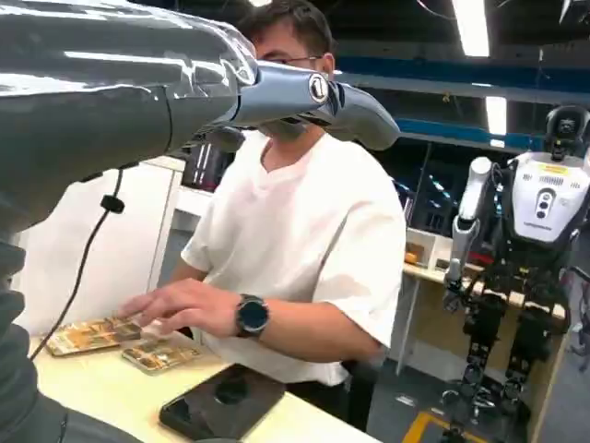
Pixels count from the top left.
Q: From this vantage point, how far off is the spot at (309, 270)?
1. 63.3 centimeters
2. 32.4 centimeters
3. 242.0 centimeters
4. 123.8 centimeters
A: 1. 63.3 centimeters
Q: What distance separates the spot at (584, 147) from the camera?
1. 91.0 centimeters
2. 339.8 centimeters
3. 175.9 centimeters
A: 3. 175.9 centimeters
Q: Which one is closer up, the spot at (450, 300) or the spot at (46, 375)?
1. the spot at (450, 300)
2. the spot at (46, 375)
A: 2. the spot at (46, 375)
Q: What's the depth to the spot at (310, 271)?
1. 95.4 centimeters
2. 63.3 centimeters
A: 2. 63.3 centimeters
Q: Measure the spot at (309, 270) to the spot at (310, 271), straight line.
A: 0.2 centimeters
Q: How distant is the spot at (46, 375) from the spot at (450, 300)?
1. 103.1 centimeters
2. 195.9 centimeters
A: 2. 195.9 centimeters
